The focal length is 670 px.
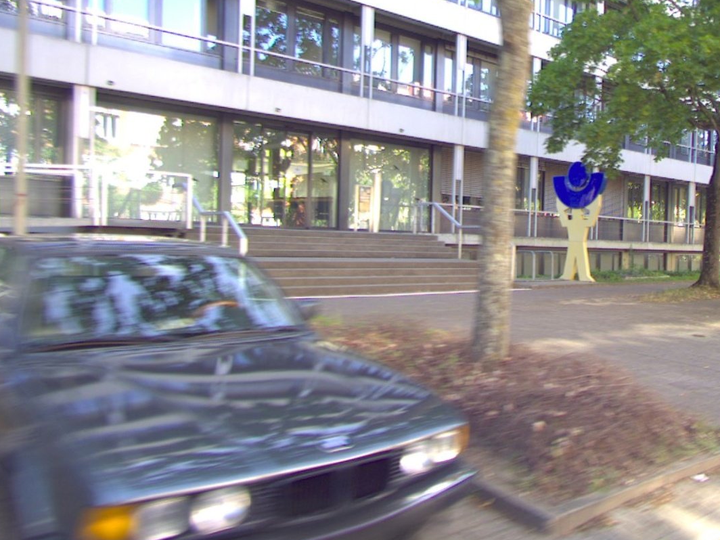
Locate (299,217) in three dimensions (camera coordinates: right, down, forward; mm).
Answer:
(-1990, -1728, 23460)

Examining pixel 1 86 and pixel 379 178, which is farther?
pixel 379 178

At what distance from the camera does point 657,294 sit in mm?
15282

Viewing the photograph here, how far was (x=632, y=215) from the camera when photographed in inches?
1080

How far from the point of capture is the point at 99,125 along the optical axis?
57.9 feet

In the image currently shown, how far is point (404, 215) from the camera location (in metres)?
22.8

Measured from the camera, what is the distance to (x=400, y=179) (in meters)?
22.7

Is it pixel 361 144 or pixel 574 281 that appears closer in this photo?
pixel 574 281

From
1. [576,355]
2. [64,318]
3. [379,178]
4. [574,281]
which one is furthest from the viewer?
[379,178]

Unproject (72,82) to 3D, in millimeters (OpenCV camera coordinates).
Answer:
(-6394, -4070, 16045)

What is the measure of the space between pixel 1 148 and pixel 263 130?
20.8 feet

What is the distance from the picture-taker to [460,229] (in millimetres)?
22219

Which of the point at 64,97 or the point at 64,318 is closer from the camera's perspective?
the point at 64,318

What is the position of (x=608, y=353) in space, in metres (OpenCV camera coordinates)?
(3.02, 0.98, 7.85)

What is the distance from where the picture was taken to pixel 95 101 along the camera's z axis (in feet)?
57.9

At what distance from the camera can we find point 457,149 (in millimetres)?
21950

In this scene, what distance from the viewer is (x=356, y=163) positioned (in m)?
21.9

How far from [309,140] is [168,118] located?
5.53m

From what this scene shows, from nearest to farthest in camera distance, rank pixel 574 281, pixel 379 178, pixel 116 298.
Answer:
1. pixel 116 298
2. pixel 574 281
3. pixel 379 178

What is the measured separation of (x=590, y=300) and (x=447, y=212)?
1005 centimetres

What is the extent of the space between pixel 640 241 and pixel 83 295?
26.5 m

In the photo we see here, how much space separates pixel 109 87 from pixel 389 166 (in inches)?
362

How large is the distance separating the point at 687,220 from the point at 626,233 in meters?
3.53
